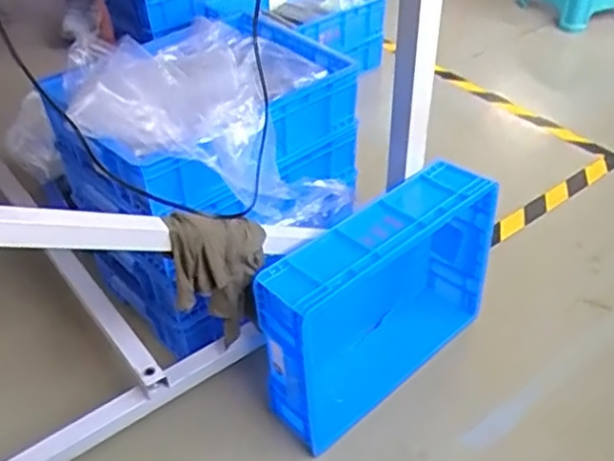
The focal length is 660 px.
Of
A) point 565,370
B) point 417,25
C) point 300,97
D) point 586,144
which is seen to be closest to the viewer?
point 417,25

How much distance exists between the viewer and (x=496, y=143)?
5.470ft

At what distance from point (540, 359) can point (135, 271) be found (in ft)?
2.215

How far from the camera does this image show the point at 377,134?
1.515m

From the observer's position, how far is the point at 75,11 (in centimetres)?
180.6

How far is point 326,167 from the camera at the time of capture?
106.5cm

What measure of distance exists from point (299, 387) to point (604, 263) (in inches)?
28.43

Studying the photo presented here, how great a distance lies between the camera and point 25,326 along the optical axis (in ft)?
3.686

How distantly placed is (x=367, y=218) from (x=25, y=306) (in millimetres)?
615

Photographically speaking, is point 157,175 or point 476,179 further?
point 476,179

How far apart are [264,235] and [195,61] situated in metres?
0.359

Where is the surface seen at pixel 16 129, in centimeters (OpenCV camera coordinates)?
(-59.0, -20.6, 136.5)

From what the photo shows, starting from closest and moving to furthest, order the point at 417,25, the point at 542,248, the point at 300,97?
the point at 417,25, the point at 300,97, the point at 542,248

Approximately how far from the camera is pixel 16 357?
110.9 cm

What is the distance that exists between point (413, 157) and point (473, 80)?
960 millimetres

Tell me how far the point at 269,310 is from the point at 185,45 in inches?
18.82

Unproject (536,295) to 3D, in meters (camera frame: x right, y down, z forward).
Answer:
(0.427, 0.121, 1.219)

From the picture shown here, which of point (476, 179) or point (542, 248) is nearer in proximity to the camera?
point (476, 179)

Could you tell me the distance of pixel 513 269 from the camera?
4.194 ft

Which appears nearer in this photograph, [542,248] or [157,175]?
[157,175]

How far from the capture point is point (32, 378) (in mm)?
1099

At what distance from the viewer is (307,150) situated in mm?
1022

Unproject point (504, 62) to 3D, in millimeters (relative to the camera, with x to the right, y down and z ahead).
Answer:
(574, -489, 1921)
